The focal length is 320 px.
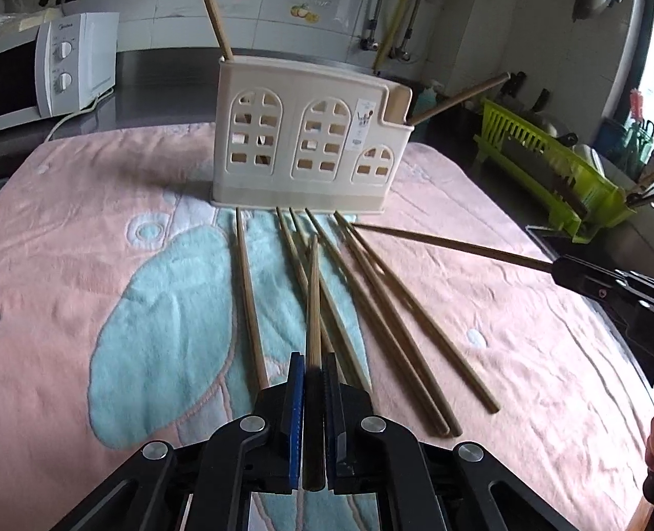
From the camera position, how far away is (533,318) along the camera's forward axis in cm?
29.0

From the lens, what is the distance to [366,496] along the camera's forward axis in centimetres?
13.7

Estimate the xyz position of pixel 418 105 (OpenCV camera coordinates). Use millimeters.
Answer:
(320, -559, 969)

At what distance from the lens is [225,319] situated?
20.2 centimetres

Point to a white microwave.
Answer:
(24, 73)

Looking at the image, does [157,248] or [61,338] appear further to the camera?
[157,248]

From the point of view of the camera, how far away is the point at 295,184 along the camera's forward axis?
298mm

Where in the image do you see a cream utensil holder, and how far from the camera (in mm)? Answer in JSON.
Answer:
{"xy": [306, 151], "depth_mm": 276}

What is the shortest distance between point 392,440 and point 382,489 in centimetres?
1.4

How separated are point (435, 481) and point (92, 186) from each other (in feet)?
1.27

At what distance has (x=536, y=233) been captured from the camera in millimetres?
527

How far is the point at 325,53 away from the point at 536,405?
3.651 ft

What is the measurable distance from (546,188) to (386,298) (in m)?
0.62

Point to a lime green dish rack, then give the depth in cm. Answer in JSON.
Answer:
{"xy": [563, 176], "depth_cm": 55.1}

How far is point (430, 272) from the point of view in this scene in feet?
0.97

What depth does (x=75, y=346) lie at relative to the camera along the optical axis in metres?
0.15

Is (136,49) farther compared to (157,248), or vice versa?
(136,49)

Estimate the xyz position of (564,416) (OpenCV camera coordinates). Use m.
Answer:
(0.215, 0.130, 0.199)

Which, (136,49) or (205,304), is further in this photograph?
(136,49)

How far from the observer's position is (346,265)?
26.6 centimetres
